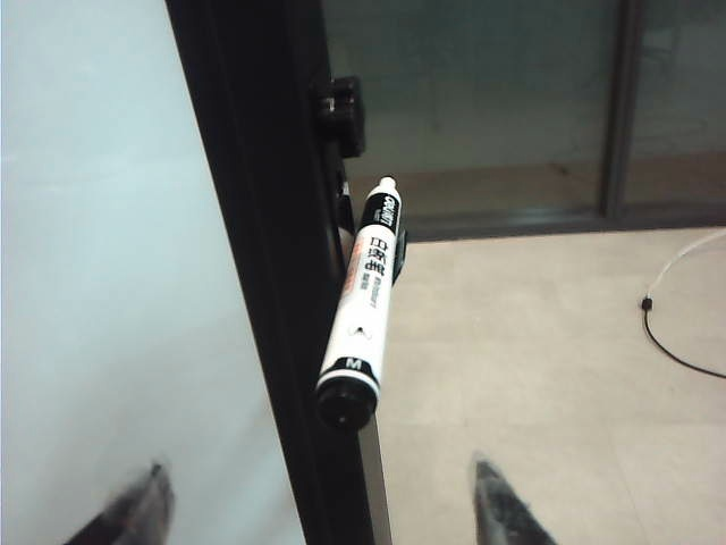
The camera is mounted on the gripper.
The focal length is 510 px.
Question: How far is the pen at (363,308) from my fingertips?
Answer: 2.1 in

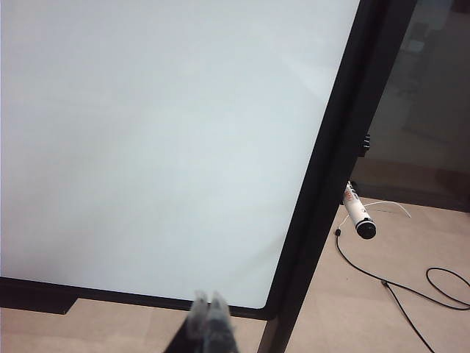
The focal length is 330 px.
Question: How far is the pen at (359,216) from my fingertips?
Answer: 8.9 in

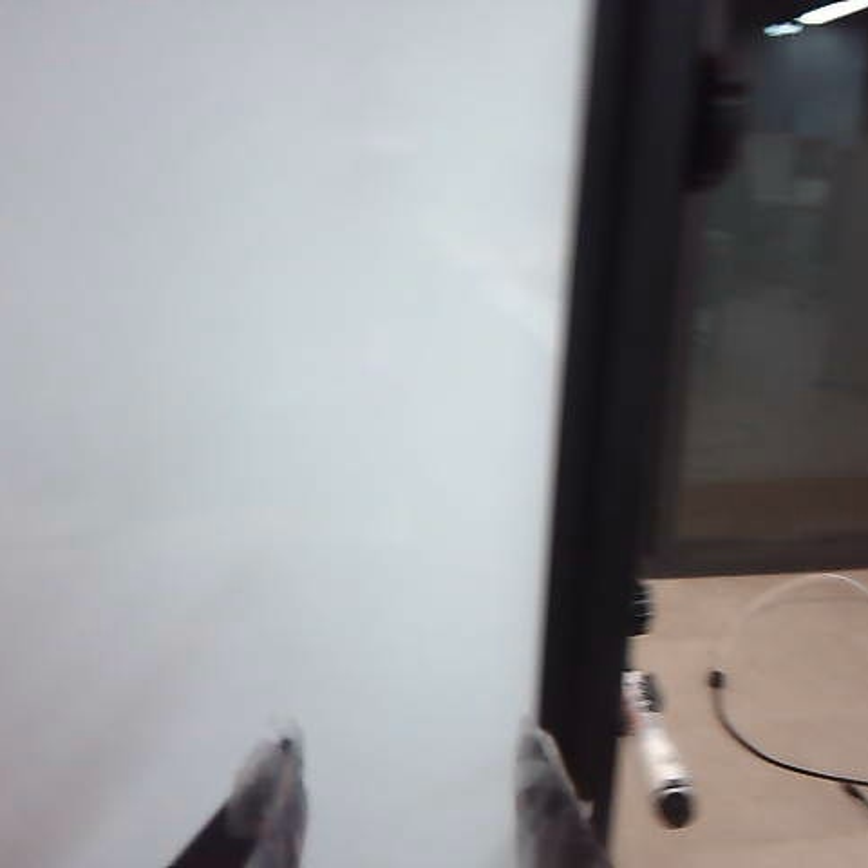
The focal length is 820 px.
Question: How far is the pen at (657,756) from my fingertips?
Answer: 11.0 in

